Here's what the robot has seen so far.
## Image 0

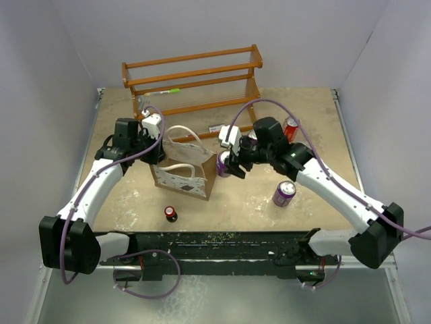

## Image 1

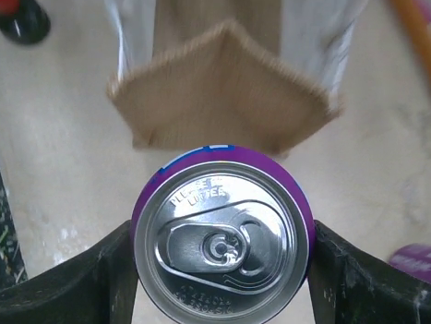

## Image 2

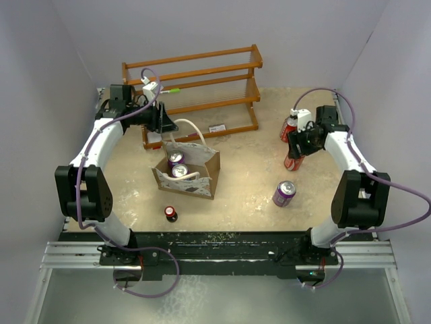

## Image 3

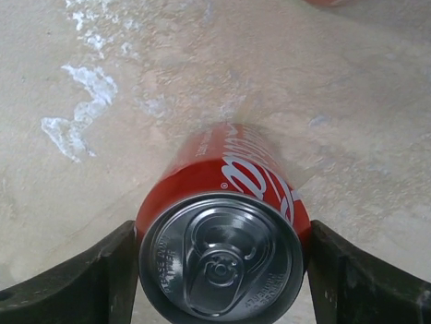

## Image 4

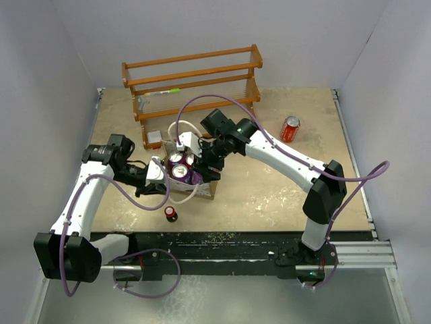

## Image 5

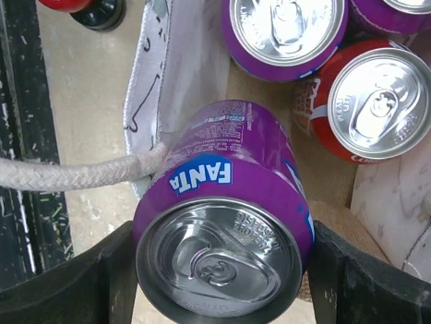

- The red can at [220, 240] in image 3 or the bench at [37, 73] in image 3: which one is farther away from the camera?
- Looks like the bench.
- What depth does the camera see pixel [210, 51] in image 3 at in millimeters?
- Around 209mm.
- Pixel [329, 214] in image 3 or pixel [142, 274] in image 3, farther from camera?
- pixel [329, 214] in image 3
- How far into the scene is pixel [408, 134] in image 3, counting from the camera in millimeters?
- About 214mm from the camera.
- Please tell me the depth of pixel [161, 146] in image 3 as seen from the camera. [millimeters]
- The depth is 227mm.
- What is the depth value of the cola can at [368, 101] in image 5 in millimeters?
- Somewhere near 178mm.
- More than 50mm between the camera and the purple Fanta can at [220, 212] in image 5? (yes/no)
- Yes
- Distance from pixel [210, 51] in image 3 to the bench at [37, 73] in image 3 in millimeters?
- Around 103mm.
